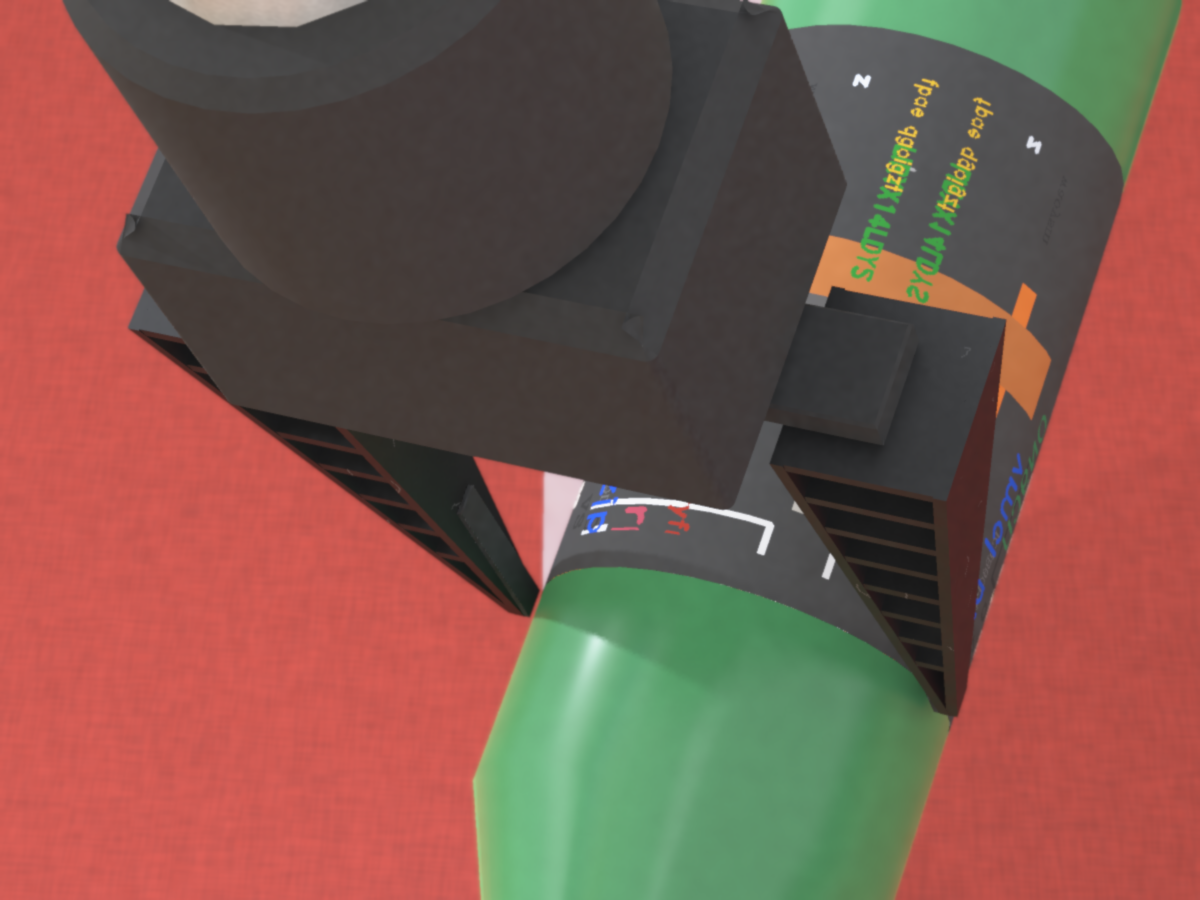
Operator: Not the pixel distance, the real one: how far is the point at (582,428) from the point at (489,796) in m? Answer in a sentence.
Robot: The actual distance between the point at (582,428) and the point at (489,796) is close to 0.147 m.
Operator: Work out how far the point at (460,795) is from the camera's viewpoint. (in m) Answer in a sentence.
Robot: The point at (460,795) sits 1.790 m from the camera.
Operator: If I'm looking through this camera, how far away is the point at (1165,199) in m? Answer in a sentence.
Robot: The point at (1165,199) appears at a camera distance of 2.098 m.
